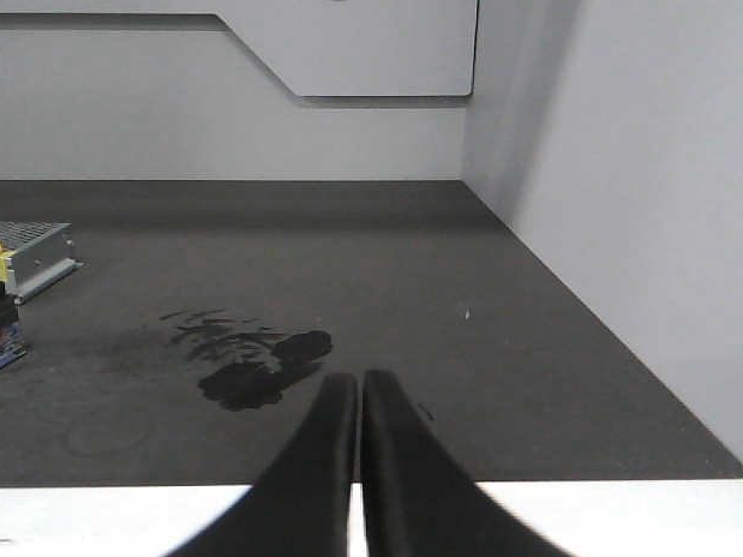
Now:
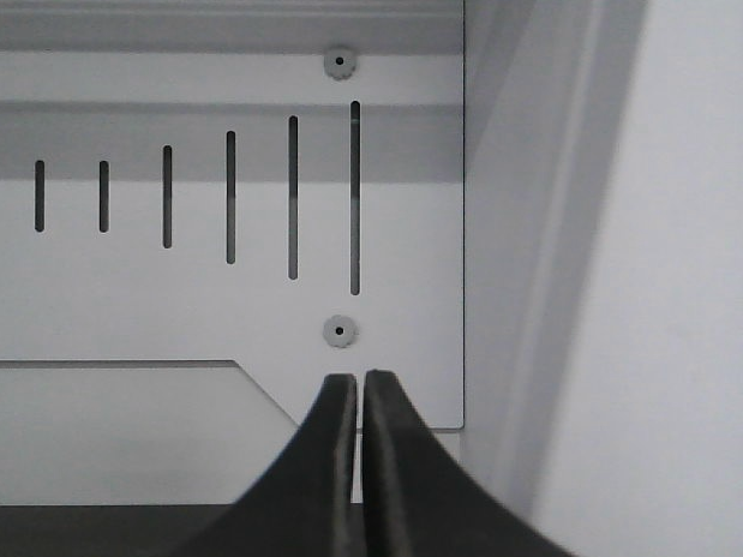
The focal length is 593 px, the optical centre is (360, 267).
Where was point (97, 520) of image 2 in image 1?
[91, 187]
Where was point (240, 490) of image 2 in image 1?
[236, 167]
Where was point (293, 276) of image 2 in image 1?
out of view
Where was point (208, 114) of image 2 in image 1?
out of view
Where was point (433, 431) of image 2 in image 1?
[438, 106]
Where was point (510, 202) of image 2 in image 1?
out of view
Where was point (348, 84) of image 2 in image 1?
out of view
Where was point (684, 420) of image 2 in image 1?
out of view
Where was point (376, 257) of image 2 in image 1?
out of view
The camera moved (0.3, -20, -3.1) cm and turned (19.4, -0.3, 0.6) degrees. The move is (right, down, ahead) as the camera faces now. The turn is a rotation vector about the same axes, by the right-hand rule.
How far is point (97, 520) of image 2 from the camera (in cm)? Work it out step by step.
Match in image 1: (91, 187)
Lens distortion: small
Corrected for the turn = (91, 187) rotated by (-19.4, 0.3, -0.6) degrees = (92, 393)
Shift in y = 393 − 520 = -127 px
Pixels from centre = 393 − 267 = 126 px
Depth = (focal length × move down − pixels from centre × move ahead) / shift = (593 × (-20) − 126 × (-3.1)) / (-127) = (-11860 − (-390.6)) / (-127) = -11469.4 / (-127) = 90.3 cm
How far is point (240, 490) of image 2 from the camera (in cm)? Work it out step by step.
Match in image 1: (236, 167)
Lens distortion: small
Corrected for the turn = (236, 167) rotated by (-19.4, 0.3, -0.6) degrees = (239, 371)
Shift in y = 371 − 490 = -119 px
Pixels from centre = 371 − 267 = 104 px
Depth = (focal length × move down − pixels from centre × move ahead) / shift = (593 × (-20) − 104 × (-3.1)) / (-119) = (-11860 − (-322.4)) / (-119) = -11537.6 / (-119) = 97.0 cm
